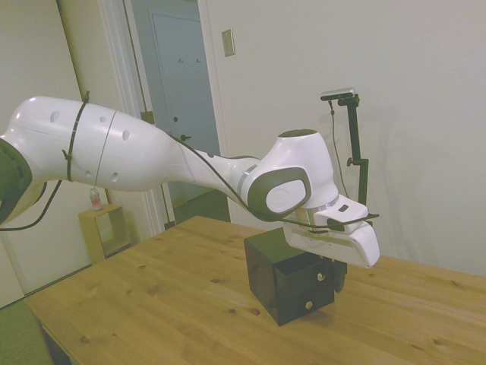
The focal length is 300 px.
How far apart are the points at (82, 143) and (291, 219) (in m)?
0.403
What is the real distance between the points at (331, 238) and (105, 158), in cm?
39.9
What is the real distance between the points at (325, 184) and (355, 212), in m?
0.069
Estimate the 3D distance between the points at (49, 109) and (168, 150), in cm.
15.0
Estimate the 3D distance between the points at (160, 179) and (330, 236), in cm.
31.9
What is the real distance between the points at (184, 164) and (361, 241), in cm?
32.3
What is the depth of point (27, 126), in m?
0.344
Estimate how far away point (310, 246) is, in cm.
60.0
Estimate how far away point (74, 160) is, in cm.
36.2
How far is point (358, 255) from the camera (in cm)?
51.5
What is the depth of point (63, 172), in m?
0.372
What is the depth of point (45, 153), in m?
0.352
